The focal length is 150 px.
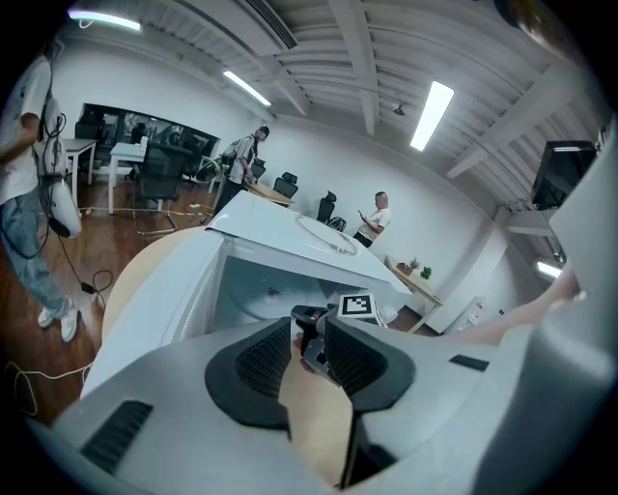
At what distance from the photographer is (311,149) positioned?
9.828ft

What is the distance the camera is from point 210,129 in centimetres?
268.9

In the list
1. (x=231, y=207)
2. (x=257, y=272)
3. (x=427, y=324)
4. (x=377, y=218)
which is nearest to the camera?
(x=231, y=207)

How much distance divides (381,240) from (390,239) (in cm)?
17.3

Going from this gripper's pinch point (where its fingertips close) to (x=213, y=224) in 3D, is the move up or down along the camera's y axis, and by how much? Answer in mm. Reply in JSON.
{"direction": "up", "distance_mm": 81}

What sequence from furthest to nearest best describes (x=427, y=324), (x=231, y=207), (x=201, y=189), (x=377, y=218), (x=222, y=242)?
1. (x=201, y=189)
2. (x=427, y=324)
3. (x=377, y=218)
4. (x=231, y=207)
5. (x=222, y=242)

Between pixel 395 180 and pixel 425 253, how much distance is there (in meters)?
1.552

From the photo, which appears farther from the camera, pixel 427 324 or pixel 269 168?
pixel 269 168

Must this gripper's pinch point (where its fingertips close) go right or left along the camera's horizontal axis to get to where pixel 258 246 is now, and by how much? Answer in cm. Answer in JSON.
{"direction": "left", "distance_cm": 7.4}

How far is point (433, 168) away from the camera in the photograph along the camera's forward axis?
2.080 m

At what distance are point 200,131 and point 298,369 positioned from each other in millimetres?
4804

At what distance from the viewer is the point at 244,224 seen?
202mm

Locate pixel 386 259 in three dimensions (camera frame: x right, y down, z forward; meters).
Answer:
(1.474, 0.239, 2.607)

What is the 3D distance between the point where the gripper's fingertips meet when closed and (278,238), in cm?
13.9

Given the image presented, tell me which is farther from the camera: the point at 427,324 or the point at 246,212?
the point at 427,324

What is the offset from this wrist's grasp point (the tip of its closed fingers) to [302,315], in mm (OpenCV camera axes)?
(-23, 93, 184)

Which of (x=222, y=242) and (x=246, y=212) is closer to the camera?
(x=222, y=242)

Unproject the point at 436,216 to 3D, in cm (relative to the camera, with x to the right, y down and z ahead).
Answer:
(242.8, -59.5, 224.2)

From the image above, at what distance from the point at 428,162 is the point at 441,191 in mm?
610

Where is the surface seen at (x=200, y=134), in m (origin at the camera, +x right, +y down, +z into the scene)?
(-2.816, -2.893, 2.662)

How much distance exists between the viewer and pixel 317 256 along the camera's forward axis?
0.229 meters

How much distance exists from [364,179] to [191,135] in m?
4.271

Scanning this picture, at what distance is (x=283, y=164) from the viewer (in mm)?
3314

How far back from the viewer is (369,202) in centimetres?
271.8

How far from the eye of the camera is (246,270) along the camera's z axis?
421 mm

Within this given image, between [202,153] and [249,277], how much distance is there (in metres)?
4.733

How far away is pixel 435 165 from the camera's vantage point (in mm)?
2038
